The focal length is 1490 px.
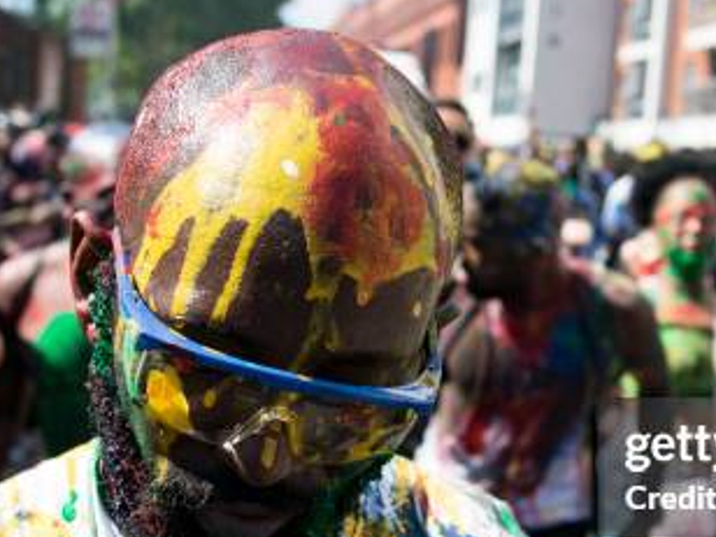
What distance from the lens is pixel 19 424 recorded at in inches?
196

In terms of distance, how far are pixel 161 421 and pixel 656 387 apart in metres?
3.20

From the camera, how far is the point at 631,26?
51138 mm

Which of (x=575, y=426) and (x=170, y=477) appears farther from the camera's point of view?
(x=575, y=426)

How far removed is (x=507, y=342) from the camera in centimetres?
430

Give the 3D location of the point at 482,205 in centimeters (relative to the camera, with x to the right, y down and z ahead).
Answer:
(35, -18, 421)

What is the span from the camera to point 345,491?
1.54 meters

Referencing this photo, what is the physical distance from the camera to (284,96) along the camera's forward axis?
1402 mm

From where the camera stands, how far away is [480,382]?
4294mm

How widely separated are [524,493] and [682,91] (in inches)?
1687

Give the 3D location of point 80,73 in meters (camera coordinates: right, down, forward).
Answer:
(-8.74, -6.15, 48.10)

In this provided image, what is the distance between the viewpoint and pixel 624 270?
21.7 ft

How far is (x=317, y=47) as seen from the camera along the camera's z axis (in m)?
1.47

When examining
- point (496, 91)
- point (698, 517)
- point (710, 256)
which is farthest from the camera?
point (496, 91)

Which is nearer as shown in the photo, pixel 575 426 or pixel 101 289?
pixel 101 289

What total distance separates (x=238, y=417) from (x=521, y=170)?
2.96 meters

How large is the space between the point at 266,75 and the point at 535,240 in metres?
2.84

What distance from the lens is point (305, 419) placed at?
136 cm

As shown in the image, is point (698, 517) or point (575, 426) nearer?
point (698, 517)

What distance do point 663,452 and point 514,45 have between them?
57648 mm

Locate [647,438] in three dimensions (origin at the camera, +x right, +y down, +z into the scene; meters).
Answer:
(0.42, 0.24, 2.12)

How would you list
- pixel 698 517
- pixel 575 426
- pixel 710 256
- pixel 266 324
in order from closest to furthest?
pixel 266 324 < pixel 698 517 < pixel 575 426 < pixel 710 256

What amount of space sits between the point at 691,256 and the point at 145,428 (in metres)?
4.14
